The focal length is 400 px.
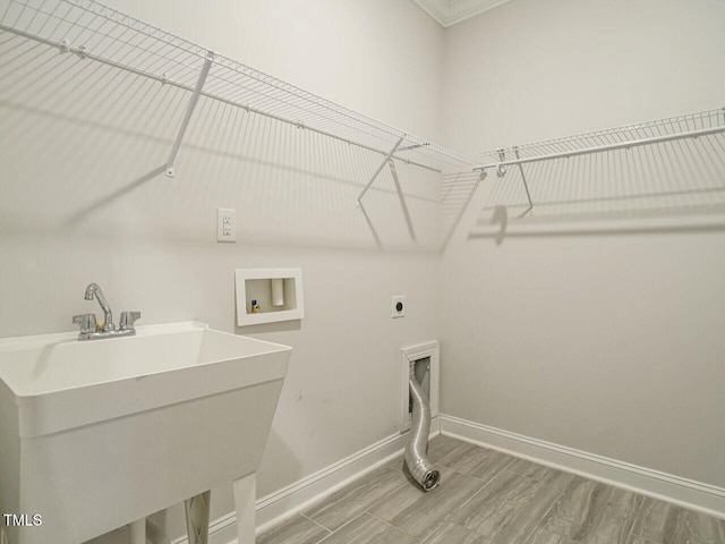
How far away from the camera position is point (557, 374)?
205 cm

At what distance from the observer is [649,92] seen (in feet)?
5.85

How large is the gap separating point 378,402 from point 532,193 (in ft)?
4.48

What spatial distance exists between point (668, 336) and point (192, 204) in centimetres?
202

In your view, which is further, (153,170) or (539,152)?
(539,152)

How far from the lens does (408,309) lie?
2230 mm

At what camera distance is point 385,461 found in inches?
81.2

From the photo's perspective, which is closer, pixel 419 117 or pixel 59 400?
pixel 59 400

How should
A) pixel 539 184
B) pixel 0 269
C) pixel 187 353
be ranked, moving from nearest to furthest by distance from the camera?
pixel 0 269, pixel 187 353, pixel 539 184

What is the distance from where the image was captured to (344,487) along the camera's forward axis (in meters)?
1.83

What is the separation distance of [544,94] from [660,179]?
71cm

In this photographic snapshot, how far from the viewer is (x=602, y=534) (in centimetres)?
153

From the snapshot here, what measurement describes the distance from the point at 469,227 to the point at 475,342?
0.68m

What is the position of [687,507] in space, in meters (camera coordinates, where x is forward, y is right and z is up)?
(1.70, 1.38, -1.00)

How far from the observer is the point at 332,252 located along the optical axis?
1790mm

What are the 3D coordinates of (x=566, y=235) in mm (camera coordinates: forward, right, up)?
(2006, 1029, 185)

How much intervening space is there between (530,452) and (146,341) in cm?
197

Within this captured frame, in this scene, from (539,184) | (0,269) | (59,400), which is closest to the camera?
(59,400)

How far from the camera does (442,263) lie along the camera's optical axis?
248 centimetres

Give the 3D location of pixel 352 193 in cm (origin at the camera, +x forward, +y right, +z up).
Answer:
(188, -5, 37)

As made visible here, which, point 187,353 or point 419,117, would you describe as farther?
point 419,117

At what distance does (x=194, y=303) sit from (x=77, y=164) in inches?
20.0

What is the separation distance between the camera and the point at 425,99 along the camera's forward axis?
7.64ft
